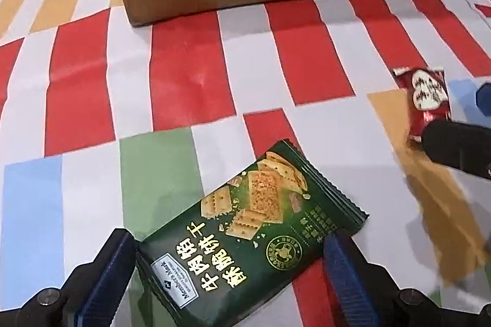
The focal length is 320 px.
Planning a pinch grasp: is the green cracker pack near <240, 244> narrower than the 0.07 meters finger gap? Yes.
